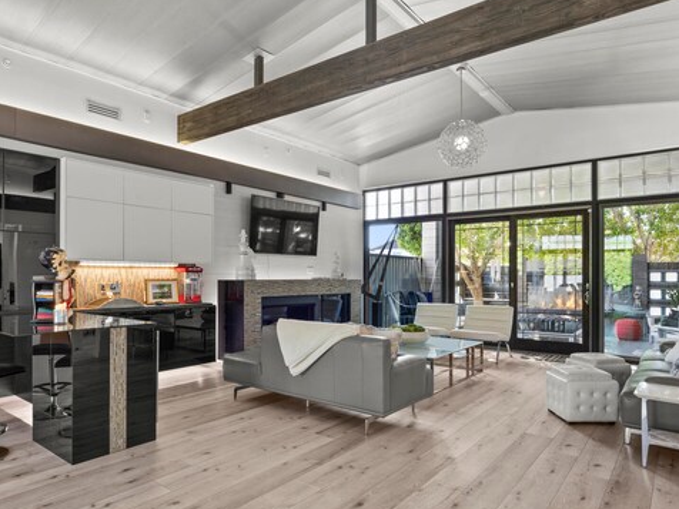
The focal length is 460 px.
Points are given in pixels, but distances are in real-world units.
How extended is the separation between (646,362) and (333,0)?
4.42m

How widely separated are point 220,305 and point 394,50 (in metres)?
3.98

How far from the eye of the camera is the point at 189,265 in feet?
19.8

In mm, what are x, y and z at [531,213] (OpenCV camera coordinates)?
(2906, -622, 7020)

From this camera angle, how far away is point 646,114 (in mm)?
6035

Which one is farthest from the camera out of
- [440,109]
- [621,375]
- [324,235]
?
[324,235]

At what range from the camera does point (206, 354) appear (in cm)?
604

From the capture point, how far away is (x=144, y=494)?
254cm

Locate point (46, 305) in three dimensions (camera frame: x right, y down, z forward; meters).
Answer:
(-2.32, 0.41, 3.67)

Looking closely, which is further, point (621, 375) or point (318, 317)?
point (318, 317)

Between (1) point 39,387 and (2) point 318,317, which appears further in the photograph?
(2) point 318,317

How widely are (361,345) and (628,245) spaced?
15.4 feet

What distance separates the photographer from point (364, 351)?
355cm

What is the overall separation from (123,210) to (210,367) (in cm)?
228

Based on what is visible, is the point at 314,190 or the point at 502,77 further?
the point at 314,190

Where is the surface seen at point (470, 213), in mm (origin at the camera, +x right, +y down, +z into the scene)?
(2133, -671, 7574)

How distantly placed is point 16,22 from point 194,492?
4.24 m

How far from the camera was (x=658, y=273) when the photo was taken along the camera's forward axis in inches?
238

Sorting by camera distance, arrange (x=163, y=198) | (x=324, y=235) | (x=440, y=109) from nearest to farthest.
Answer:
(x=163, y=198) < (x=440, y=109) < (x=324, y=235)

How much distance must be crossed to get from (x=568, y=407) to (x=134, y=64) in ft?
17.5

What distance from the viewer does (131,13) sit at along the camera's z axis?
4.07m

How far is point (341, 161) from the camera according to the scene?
8620mm

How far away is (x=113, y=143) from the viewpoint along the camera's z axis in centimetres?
531
